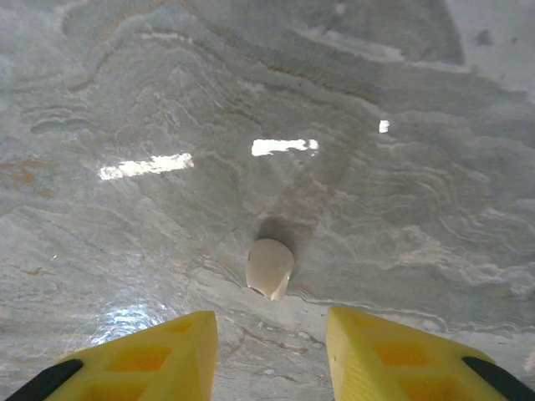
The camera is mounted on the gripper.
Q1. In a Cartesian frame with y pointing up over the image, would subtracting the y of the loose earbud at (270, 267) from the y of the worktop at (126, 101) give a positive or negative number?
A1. positive

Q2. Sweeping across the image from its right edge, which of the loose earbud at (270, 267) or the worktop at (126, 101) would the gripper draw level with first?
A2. the loose earbud

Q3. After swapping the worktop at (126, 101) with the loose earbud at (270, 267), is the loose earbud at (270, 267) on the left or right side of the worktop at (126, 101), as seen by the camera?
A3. left

